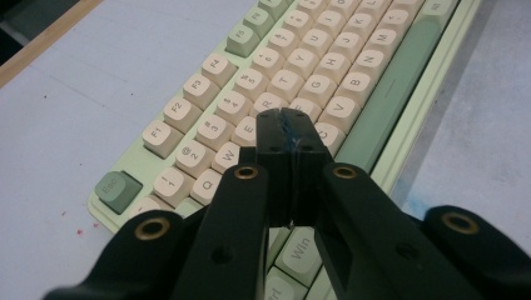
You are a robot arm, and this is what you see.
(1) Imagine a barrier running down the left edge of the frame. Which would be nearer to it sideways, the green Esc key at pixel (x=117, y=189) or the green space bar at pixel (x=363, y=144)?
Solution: the green Esc key
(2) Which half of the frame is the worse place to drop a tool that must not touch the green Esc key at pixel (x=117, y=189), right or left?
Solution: left
